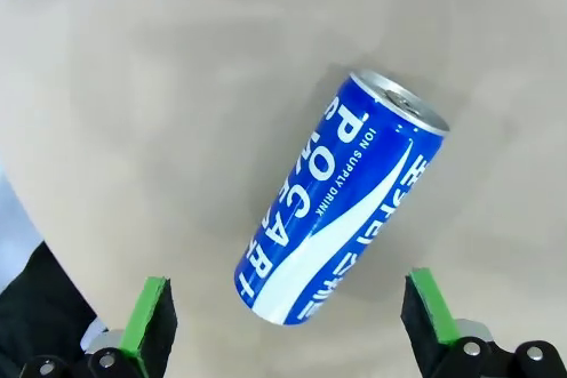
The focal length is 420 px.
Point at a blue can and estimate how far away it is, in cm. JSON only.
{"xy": [377, 136], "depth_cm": 15.9}
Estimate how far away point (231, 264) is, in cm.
26.7
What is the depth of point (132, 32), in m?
0.228
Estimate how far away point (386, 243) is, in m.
0.232
